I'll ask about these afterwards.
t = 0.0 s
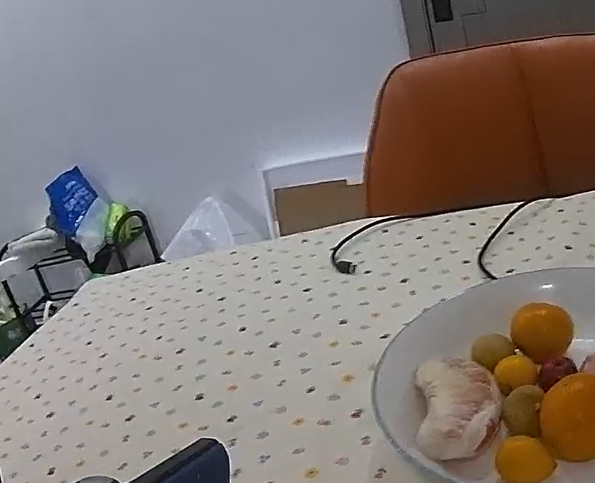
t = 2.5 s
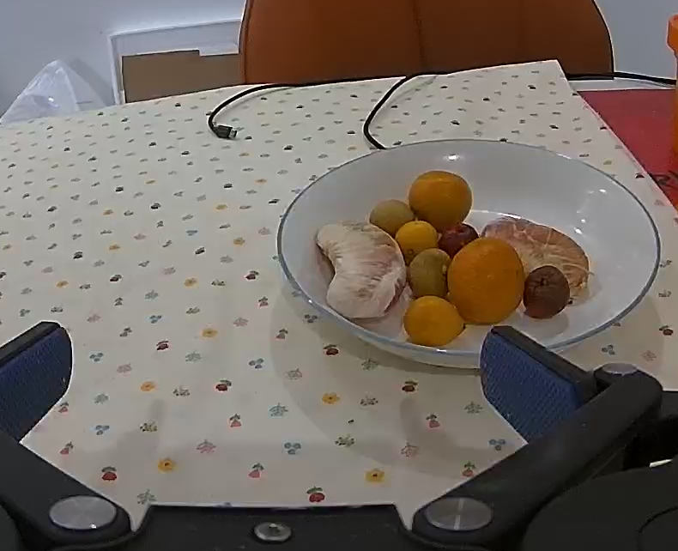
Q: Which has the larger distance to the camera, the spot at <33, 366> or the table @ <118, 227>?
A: Between the spot at <33, 366> and the table @ <118, 227>, the one lying at greater depth is the table @ <118, 227>.
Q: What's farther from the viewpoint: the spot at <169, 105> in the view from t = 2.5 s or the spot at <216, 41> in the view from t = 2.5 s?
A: Of the spot at <169, 105> in the view from t = 2.5 s and the spot at <216, 41> in the view from t = 2.5 s, the one farther from the camera is the spot at <216, 41> in the view from t = 2.5 s.
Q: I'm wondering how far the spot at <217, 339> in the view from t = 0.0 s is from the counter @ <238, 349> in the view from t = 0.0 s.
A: In the real scene, the counter @ <238, 349> in the view from t = 0.0 s and the spot at <217, 339> in the view from t = 0.0 s are separated by 1.3 inches, point to point.
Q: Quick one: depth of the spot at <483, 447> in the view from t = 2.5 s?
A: The range from the camera to the spot at <483, 447> in the view from t = 2.5 s is 10.6 inches.
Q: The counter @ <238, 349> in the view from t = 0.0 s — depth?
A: In camera coordinates, the counter @ <238, 349> in the view from t = 0.0 s has a depth of 18.7 inches.
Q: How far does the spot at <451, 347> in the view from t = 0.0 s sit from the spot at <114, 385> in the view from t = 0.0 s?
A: The segment joining the spot at <114, 385> in the view from t = 0.0 s and the spot at <451, 347> in the view from t = 0.0 s has a length of 11.1 inches.
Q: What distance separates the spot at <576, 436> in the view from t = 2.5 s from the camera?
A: The depth at the spot at <576, 436> in the view from t = 2.5 s is 3.0 inches.
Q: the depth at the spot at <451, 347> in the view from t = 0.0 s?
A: From the look of it, the spot at <451, 347> in the view from t = 0.0 s is 14.1 inches from the camera.
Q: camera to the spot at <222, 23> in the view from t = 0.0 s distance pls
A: Relative to the camera, the spot at <222, 23> in the view from t = 0.0 s sits at a depth of 71.3 inches.
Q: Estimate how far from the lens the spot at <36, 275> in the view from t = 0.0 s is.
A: From the lens, the spot at <36, 275> in the view from t = 0.0 s is about 91.4 inches away.
